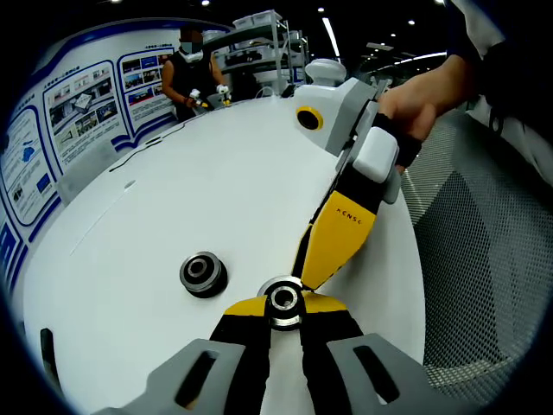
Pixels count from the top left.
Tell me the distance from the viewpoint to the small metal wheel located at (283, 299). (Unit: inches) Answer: approximately 5.2 inches
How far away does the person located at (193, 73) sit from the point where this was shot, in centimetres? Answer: approximately 97.5 centimetres
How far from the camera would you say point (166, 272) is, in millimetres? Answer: approximately 167 millimetres
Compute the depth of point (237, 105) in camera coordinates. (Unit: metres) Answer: approximately 1.166 metres
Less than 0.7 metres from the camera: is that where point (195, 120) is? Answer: nope
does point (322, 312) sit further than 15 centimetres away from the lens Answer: nope
